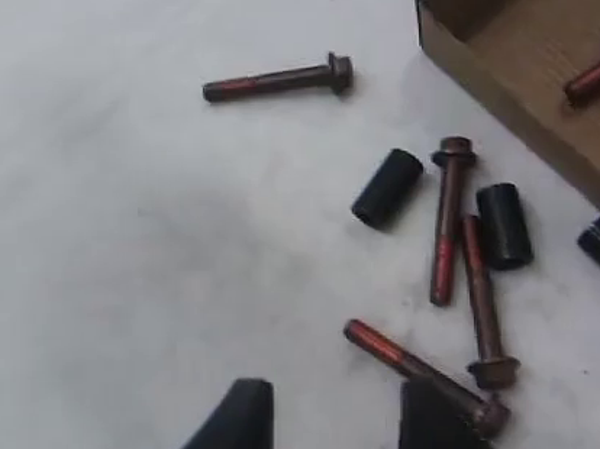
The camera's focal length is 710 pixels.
**Could you tell me how far apart the spot at pixel column 150, row 323 and the short sleeve at column 387, row 186 really are, in cm? Round it.**
12 centimeters

**What's the range from the camera to the short sleeve at column 387, row 186, in cm? Round it.**
30 centimeters

**If you measured straight from the spot at pixel column 45, row 348 to the spot at pixel column 42, row 141 with a ruler, what would you get, in cm? Round it.**
11 centimeters

**So how far away from us is the spot at pixel column 507, row 303 in this picture, in cm? Round it.**
29 centimeters

**distance from the spot at pixel column 561, row 155 to the spot at pixel column 276, row 45, in cm? Round it.**
15 centimeters

**The spot at pixel column 150, row 323 — depth, in cm? Round it.**
32 centimeters

**Which object lies further away from the lens, the spot at pixel column 116, row 427 or the spot at pixel column 276, row 45?**
The spot at pixel column 276, row 45

**Let me know the depth of the spot at pixel column 42, row 141. I need it in cm. Round it.**
37 centimeters

